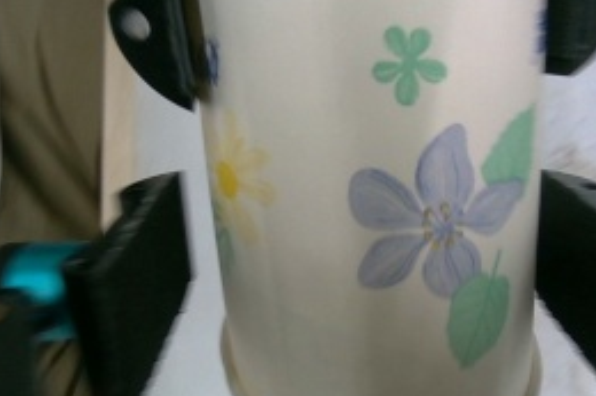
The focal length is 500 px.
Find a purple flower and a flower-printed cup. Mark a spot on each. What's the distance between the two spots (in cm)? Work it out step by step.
Purple flower: at (427, 216), depth ≈ 7.7 cm
Flower-printed cup: at (374, 53), depth ≈ 6.8 cm
Gap in the image plane ≈ 2.4 cm
Depth gap = 7.7 − 6.8 = 0.9 cm
Straight-line distance = √(gap in the image plane² + depth gap²) = √(2.4² + 0.9²) = 2.6 cm
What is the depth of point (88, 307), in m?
0.07
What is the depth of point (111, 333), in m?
0.07
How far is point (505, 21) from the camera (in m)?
0.07
